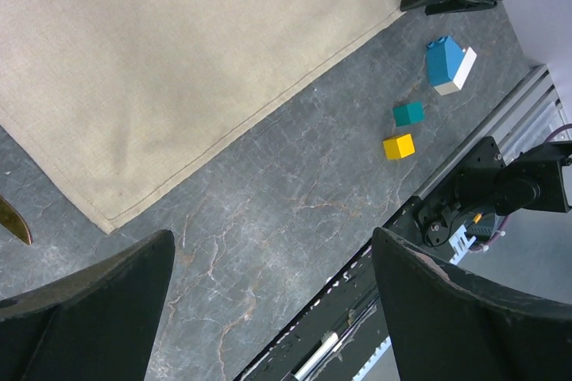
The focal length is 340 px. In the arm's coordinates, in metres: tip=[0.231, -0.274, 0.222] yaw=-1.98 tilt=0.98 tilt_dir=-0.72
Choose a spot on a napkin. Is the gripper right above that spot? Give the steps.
Napkin: pixel (132, 95)
Where the gripper would land: (185, 215)
Offset right in the image: about -0.051 m
Offset up in the image: about 0.113 m
Image right, in the arm's axes = (cos(yaw), sin(yaw)) = (cos(-1.98), sin(-1.98)) = (-0.398, -0.917)
Image up, in the arm's axes = (-sin(yaw), cos(yaw)) = (0.917, -0.398)
Move = offset right * image right + offset up * image up = -0.051 * (-0.398, -0.917) + 0.113 * (0.917, -0.398) = (0.124, 0.002) m
New position = tip + move = (0.231, -0.274) + (0.124, 0.002) = (0.355, -0.272) m
Distance to move = sqrt(0.124^2 + 0.002^2) = 0.124 m
Lined up (within 0.02 m)? 0.124 >= 0.02, so no
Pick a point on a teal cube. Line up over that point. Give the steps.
Teal cube: pixel (409, 113)
Where the gripper would land: (185, 215)
Offset right in the image: about 0.274 m
Offset up in the image: about 0.125 m
Image right, in the arm's axes = (cos(yaw), sin(yaw)) = (cos(-1.98), sin(-1.98)) = (-0.398, -0.917)
Image up, in the arm's axes = (-sin(yaw), cos(yaw)) = (0.917, -0.398)
Move = offset right * image right + offset up * image up = 0.274 * (-0.398, -0.917) + 0.125 * (0.917, -0.398) = (0.006, -0.301) m
New position = tip + move = (0.231, -0.274) + (0.006, -0.301) = (0.237, -0.575) m
Distance to move = sqrt(0.006^2 + (-0.301)^2) = 0.301 m
Lined up before the move (within 0.02 m)? 0.301 >= 0.02, so no
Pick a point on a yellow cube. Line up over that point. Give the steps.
Yellow cube: pixel (399, 146)
Where the gripper would land: (185, 215)
Offset right in the image: about 0.257 m
Offset up in the image: about 0.082 m
Image right, in the arm's axes = (cos(yaw), sin(yaw)) = (cos(-1.98), sin(-1.98)) = (-0.398, -0.917)
Image up, in the arm's axes = (-sin(yaw), cos(yaw)) = (0.917, -0.398)
Move = offset right * image right + offset up * image up = 0.257 * (-0.398, -0.917) + 0.082 * (0.917, -0.398) = (-0.027, -0.268) m
New position = tip + move = (0.231, -0.274) + (-0.027, -0.268) = (0.204, -0.542) m
Distance to move = sqrt((-0.027)^2 + (-0.268)^2) = 0.269 m
Lined up before the move (within 0.02 m)? 0.269 >= 0.02, so no
